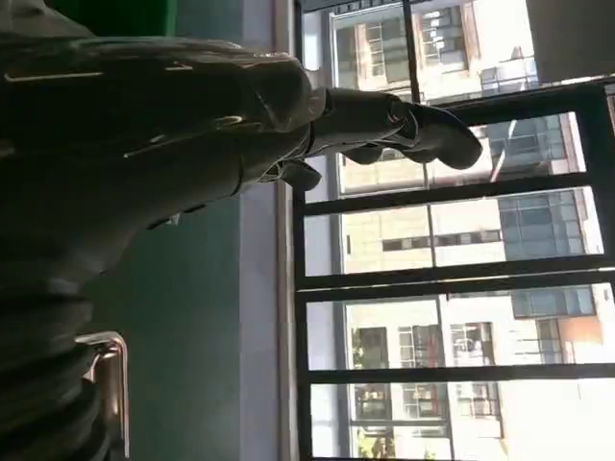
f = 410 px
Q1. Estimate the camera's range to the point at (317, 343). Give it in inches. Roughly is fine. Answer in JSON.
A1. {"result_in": 110}

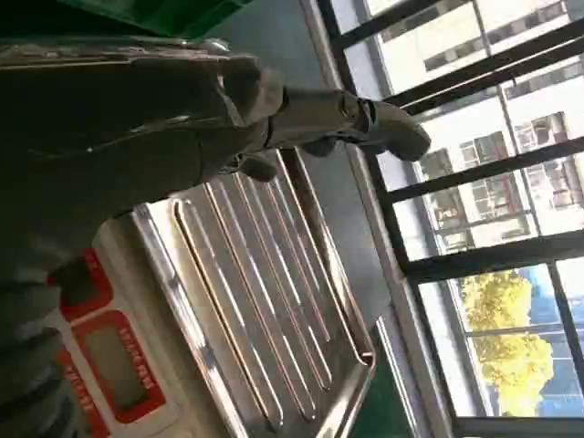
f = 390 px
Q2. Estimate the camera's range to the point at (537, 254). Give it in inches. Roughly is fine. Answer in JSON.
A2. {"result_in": 91}

